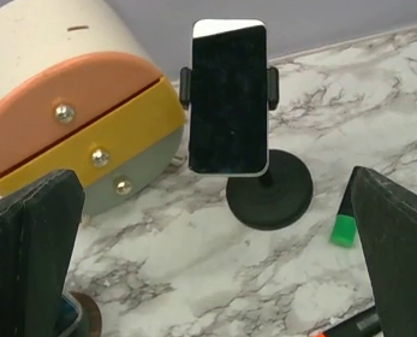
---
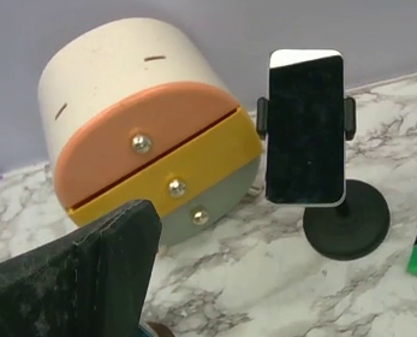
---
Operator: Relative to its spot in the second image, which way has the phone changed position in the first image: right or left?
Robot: left
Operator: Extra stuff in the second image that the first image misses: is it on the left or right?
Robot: left
